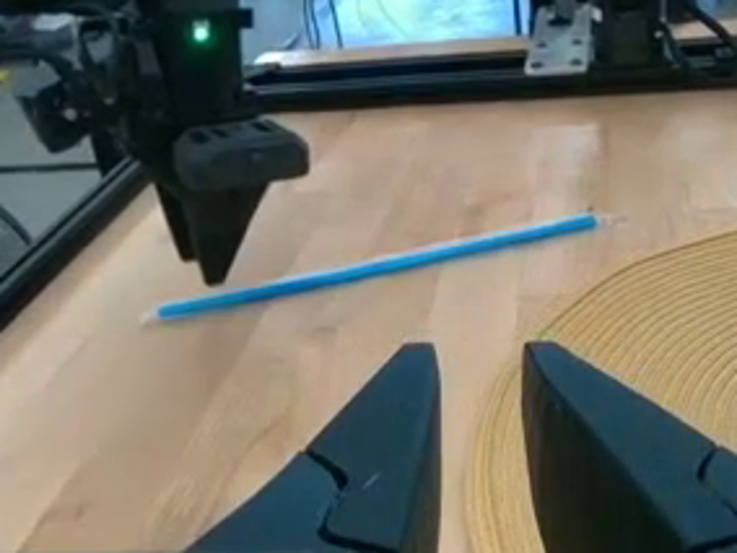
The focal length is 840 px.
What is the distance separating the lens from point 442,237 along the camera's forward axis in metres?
0.51

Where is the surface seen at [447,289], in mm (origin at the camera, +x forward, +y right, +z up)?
(467, 44, -7)

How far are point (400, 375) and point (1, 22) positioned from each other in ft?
1.20

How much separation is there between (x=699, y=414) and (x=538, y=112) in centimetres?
35.4

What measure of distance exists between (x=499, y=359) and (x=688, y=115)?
30.9cm

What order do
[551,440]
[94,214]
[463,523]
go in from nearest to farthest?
[551,440] < [463,523] < [94,214]

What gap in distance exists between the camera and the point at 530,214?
522mm

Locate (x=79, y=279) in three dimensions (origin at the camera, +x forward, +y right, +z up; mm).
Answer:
(543, -184, -1)

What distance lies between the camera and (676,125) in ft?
1.95

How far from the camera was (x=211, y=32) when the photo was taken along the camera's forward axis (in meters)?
0.40

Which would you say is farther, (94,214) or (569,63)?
(569,63)

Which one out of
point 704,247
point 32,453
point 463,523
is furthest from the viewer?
point 704,247

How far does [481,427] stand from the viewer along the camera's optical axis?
0.37 meters

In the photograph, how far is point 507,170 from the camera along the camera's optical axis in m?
0.58

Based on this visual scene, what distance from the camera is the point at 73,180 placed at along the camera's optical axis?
116.40 inches

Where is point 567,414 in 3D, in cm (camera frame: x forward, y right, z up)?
(8.4, 2.0, -1.4)

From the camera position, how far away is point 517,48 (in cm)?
74.2

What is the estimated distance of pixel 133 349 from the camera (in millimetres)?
468

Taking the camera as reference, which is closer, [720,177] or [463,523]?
[463,523]

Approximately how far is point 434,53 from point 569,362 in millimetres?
710

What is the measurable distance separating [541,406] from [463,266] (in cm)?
39.3

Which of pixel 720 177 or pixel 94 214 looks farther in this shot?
pixel 94 214

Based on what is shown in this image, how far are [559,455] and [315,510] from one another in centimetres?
3.3
